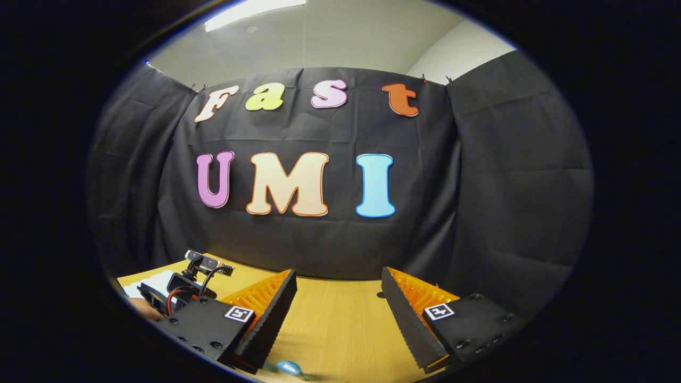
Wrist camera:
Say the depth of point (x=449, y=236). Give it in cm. 80.8
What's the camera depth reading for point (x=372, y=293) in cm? 67.4
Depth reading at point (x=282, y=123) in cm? 79.1
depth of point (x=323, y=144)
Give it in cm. 80.5
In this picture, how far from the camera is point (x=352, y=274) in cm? 79.7
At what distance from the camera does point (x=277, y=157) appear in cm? 77.0
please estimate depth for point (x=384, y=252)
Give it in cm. 80.1
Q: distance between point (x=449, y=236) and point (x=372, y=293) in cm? 55.2
